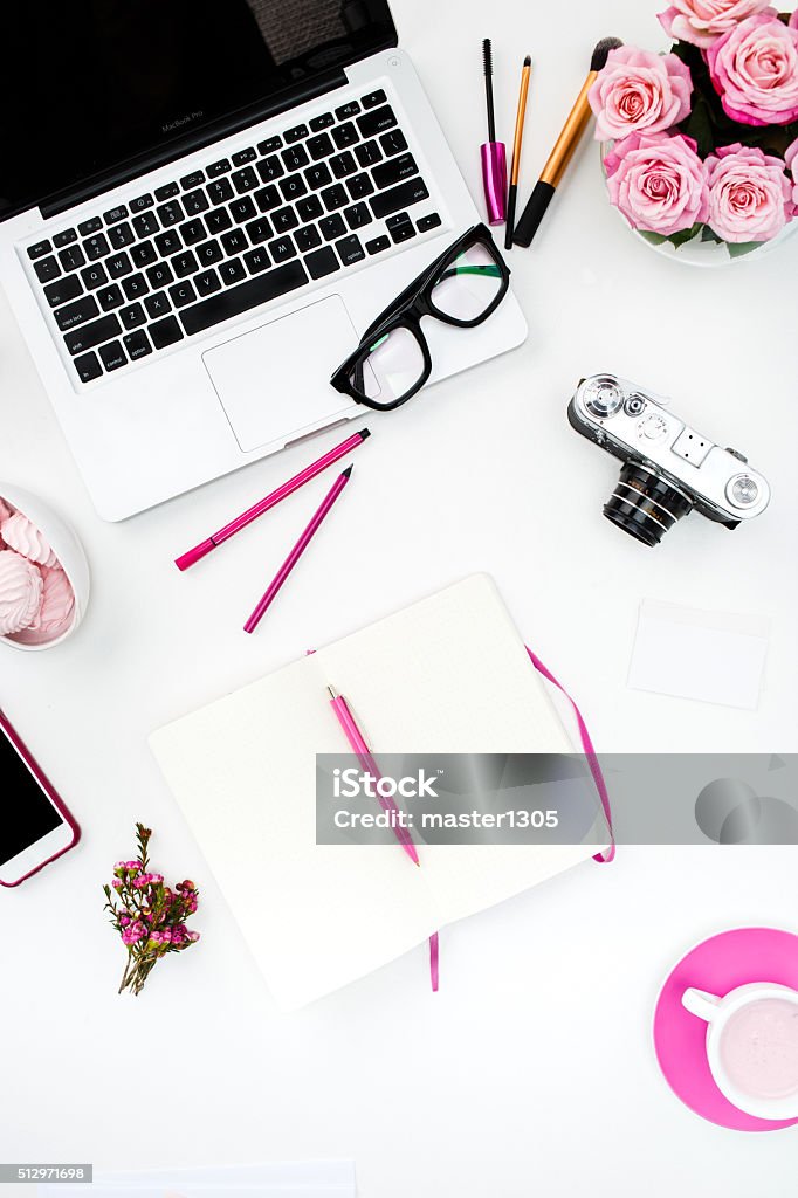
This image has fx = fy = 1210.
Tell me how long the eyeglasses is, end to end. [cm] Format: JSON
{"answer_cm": 14}
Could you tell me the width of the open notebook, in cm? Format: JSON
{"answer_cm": 29}
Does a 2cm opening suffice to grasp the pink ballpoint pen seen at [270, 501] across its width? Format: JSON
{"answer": true}
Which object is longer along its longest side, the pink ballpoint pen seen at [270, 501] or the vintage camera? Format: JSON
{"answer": "pink ballpoint pen"}
